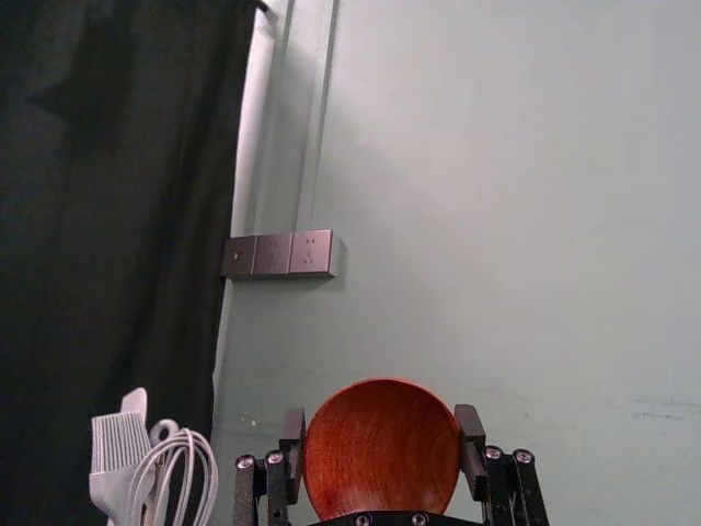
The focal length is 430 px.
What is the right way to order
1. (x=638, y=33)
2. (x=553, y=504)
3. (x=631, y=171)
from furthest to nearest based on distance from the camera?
(x=638, y=33) → (x=631, y=171) → (x=553, y=504)

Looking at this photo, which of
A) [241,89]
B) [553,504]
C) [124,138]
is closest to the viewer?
[553,504]

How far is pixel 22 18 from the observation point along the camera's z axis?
72.7 centimetres

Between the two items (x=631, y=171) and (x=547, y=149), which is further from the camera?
(x=547, y=149)

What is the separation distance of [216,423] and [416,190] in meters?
0.606

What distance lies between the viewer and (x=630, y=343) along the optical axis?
616 millimetres

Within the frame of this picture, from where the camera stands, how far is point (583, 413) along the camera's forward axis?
0.616 m

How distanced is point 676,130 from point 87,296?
1.005m

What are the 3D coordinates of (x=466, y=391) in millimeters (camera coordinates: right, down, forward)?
(187, 204, 687)

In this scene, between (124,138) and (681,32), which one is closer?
(681,32)

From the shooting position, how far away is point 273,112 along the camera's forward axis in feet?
3.368

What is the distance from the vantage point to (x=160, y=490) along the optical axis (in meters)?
0.257

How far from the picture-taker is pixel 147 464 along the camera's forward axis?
0.245 metres

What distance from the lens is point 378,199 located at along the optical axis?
85.0cm

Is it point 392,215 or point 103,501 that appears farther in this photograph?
point 392,215

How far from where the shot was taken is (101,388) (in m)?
0.750

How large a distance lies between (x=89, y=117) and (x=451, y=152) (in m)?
0.676

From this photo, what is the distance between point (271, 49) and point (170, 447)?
106.2 centimetres

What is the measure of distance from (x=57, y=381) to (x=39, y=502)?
0.609ft

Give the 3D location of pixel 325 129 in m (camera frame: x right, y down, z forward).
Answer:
(-0.052, -0.295, 0.949)

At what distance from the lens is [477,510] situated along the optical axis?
634 mm

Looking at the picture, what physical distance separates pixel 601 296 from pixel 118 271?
81.9 cm

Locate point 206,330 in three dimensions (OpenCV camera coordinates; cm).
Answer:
(-29.0, 13.5, 87.5)
